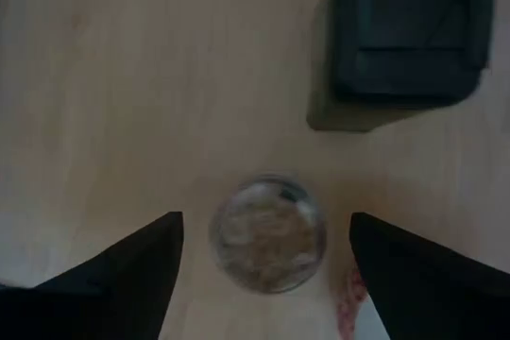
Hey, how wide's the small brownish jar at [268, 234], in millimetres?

around 56 mm

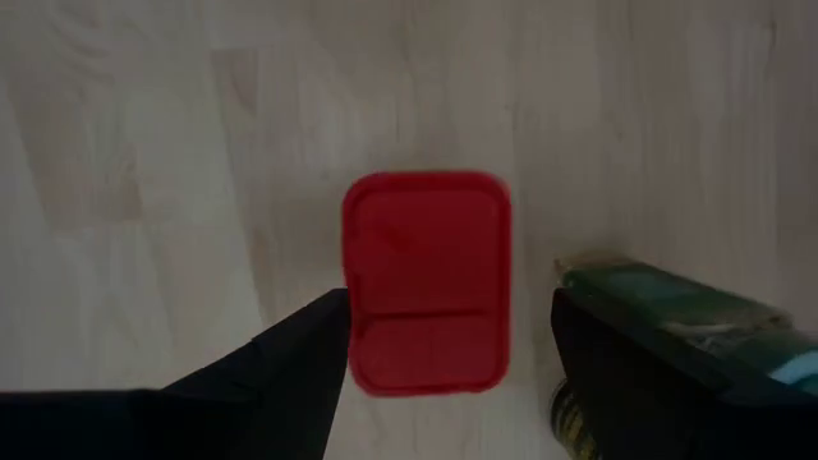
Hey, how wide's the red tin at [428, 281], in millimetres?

around 47 mm

